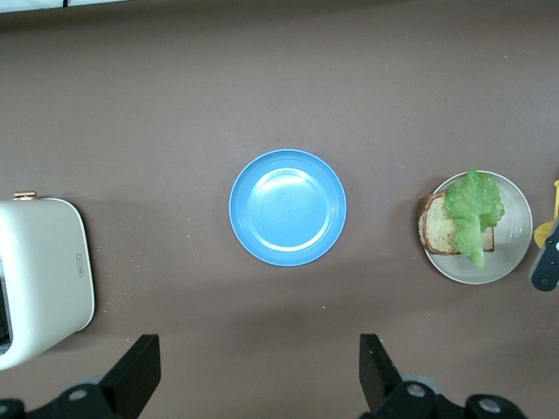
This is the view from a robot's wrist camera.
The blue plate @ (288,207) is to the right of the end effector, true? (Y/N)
Y

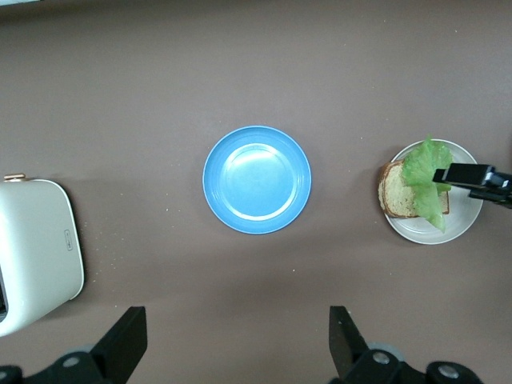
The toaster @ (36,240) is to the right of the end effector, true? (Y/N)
N

